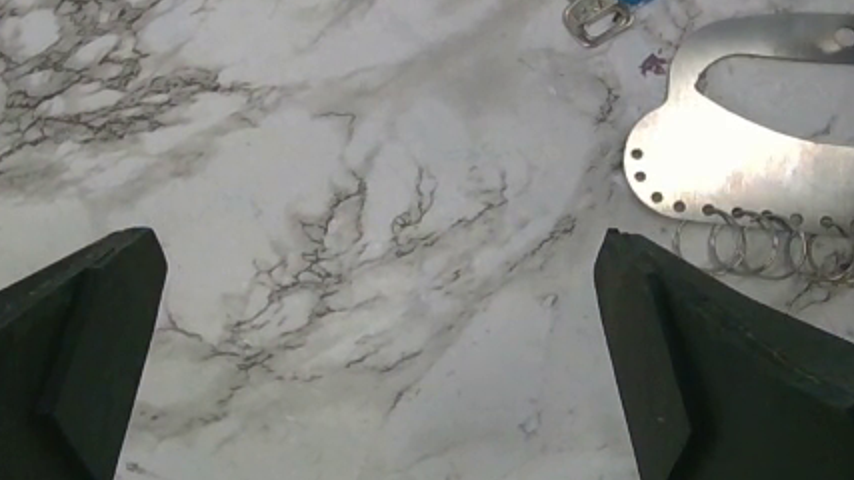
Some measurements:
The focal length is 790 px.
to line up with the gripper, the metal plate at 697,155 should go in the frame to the left.
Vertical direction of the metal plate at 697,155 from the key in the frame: down
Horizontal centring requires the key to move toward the left.
